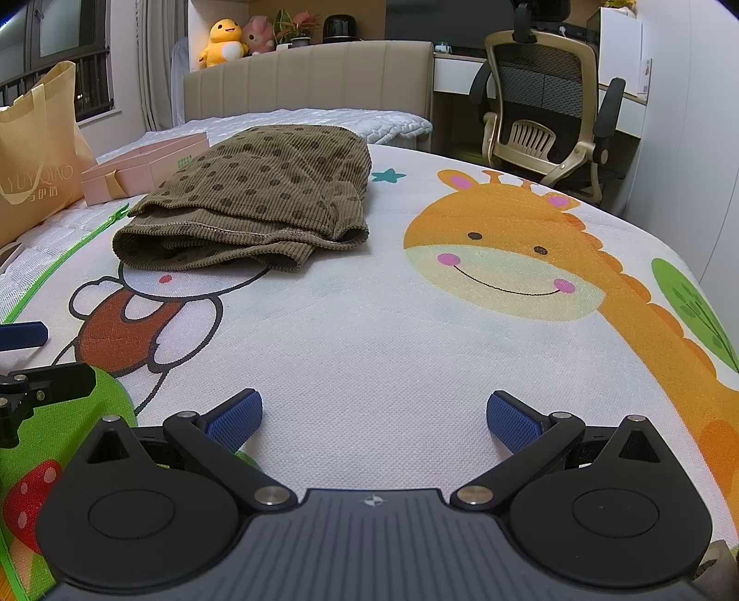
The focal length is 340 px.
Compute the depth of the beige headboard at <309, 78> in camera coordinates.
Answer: approximately 51.0in
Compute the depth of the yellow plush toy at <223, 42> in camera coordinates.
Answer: approximately 57.9in
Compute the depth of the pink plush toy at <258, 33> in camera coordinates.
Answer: approximately 62.2in
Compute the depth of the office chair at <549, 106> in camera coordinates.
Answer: approximately 41.7in
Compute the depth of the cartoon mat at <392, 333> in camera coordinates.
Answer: approximately 7.7in
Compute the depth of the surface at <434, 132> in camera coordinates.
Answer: approximately 54.0in
